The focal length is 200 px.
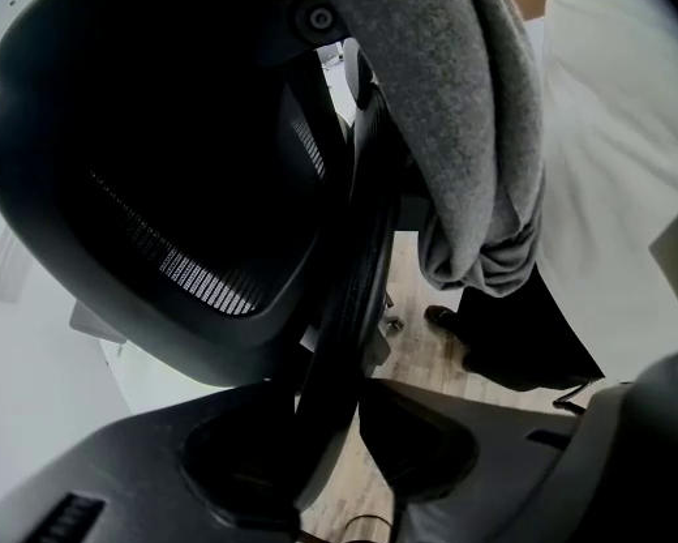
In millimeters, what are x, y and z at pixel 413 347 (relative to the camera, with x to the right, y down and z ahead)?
(427, 427, 1034)

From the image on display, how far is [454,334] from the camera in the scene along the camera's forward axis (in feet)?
3.191

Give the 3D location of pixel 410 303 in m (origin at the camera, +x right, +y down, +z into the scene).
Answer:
(0.435, 0.193, 1.161)

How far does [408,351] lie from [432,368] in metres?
0.160

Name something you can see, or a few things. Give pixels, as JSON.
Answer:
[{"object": "office chair", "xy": [170, 208]}]

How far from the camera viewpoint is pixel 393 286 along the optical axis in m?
1.235

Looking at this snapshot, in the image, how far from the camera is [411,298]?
1174 millimetres

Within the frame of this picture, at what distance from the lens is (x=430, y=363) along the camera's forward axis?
0.975 m

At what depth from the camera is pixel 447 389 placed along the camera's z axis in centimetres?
89.0

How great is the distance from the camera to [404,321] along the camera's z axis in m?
1.117

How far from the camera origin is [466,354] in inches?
37.27

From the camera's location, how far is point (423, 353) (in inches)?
39.75
